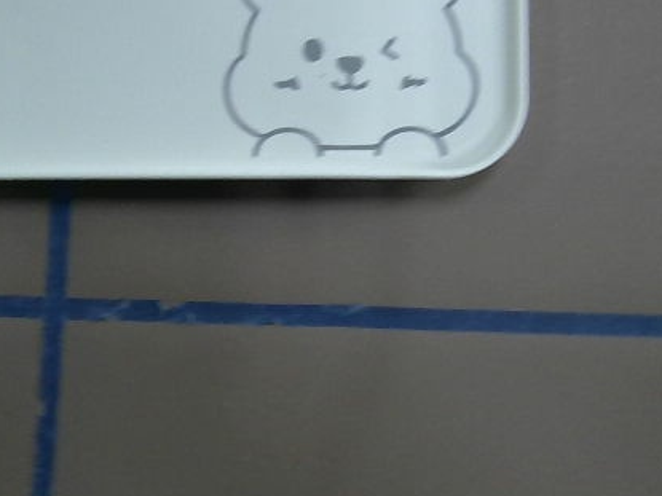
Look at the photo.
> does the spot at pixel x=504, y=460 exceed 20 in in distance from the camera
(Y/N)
N.
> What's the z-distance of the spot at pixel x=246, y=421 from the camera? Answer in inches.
12.8 in.
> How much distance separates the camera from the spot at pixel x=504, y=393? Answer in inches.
12.9 in.
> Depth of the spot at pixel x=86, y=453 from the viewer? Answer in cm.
32.3 cm.
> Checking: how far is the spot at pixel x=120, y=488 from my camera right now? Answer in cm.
32.3 cm.
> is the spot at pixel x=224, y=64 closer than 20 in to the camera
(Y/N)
Y.
